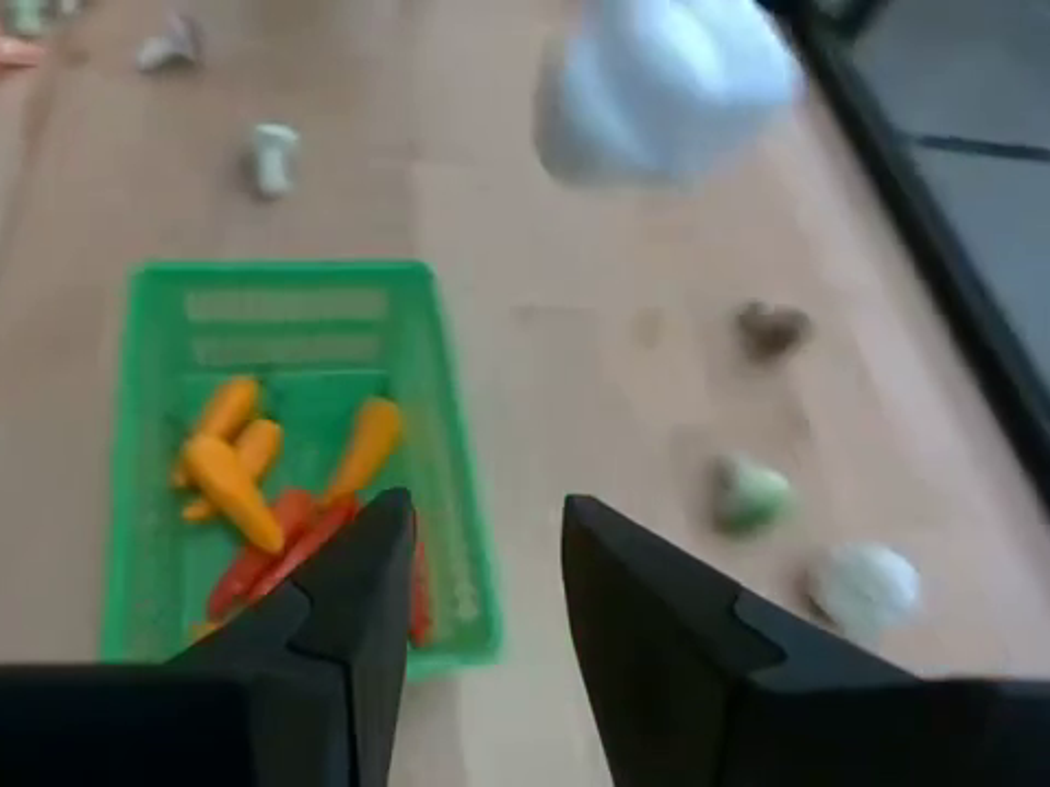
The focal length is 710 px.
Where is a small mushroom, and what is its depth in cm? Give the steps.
Pixel: (276, 138)
Edge pixels: (275, 125), (275, 197)
Span in pixels = 197 - 125 = 72 px
True span: about 3.4 cm
Depth = focal length * true span / span in pixels = 710 * 3.4 / 72 = 33.5 cm
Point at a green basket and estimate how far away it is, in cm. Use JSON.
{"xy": [320, 326], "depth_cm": 28.8}
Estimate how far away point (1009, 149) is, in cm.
212.7
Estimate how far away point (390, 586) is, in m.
0.07
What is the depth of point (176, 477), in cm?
25.9
